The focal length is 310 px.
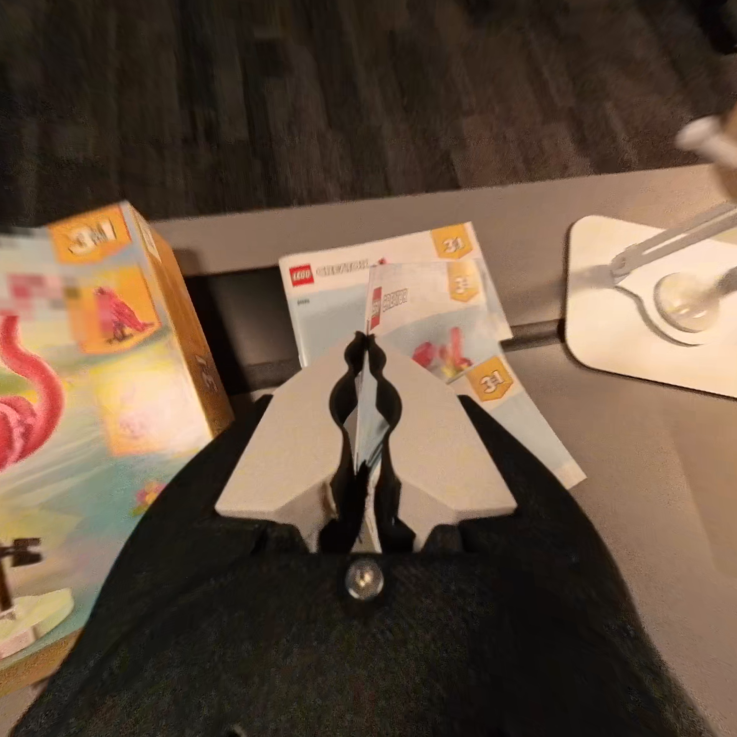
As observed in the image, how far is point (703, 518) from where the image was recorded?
264 millimetres

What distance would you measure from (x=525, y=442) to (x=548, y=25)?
2106mm

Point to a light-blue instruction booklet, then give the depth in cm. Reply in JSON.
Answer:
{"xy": [422, 311], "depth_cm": 21.5}

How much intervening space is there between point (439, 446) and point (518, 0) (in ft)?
7.557

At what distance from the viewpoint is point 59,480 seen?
0.612ft

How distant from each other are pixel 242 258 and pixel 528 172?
4.454ft

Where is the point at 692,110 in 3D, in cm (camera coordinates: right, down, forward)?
(139.7, -111.2, 133.4)

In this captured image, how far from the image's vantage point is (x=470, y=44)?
4.455ft

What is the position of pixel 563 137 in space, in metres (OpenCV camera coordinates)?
(0.796, -0.943, 1.263)

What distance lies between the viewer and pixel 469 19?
54.83 inches

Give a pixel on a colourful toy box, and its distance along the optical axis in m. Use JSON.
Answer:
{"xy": [99, 359], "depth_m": 0.205}

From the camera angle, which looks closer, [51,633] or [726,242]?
[51,633]

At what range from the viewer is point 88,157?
113.2cm

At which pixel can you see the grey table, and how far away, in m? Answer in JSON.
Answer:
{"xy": [638, 518], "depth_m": 0.261}

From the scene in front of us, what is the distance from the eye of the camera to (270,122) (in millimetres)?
1207

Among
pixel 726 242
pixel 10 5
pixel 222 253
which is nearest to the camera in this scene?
pixel 222 253

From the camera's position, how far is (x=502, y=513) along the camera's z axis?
0.210 feet

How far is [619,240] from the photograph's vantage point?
31.9 cm

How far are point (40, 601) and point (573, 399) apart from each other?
39.9 cm

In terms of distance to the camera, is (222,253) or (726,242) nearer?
(222,253)
